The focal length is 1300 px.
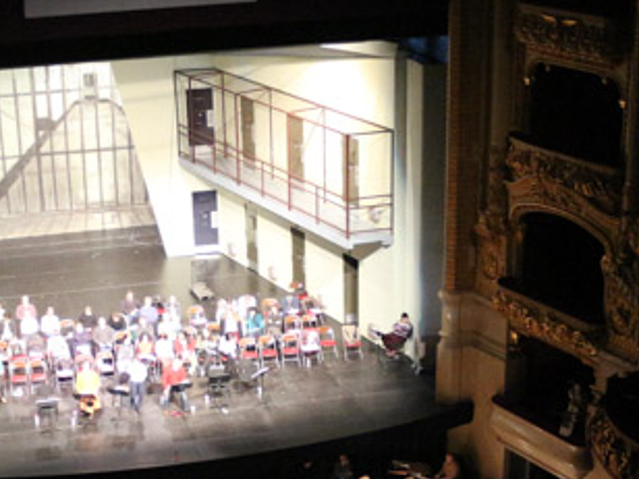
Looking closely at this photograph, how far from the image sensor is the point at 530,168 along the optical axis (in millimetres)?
19471

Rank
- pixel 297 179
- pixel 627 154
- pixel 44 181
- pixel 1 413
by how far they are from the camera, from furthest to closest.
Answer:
1. pixel 44 181
2. pixel 297 179
3. pixel 1 413
4. pixel 627 154

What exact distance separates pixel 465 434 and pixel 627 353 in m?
4.58

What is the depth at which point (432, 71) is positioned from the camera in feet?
70.9

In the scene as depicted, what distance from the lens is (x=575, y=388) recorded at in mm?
18214

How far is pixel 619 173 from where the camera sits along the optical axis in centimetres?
1778

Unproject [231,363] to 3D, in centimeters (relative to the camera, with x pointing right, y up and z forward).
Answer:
(-150, -213, 2216)

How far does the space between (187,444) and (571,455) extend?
568 cm

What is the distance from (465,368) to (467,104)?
4234mm

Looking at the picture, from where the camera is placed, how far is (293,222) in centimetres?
2437

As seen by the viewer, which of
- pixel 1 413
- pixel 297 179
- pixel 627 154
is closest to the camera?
pixel 627 154

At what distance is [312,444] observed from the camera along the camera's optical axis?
19.8 metres

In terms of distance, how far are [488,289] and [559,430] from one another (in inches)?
106

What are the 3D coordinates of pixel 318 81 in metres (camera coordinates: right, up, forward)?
(-0.04, 2.94, 24.69)

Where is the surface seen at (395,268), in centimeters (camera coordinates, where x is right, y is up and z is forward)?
(131, -51, 2297)

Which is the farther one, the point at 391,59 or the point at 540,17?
the point at 391,59

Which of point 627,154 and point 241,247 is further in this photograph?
point 241,247

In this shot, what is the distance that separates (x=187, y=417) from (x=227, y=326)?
2345mm

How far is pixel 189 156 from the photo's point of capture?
1088 inches

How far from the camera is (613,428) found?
1481 centimetres

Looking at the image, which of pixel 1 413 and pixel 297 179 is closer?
pixel 1 413

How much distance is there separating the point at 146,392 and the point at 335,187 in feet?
16.9

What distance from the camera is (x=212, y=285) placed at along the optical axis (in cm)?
2671
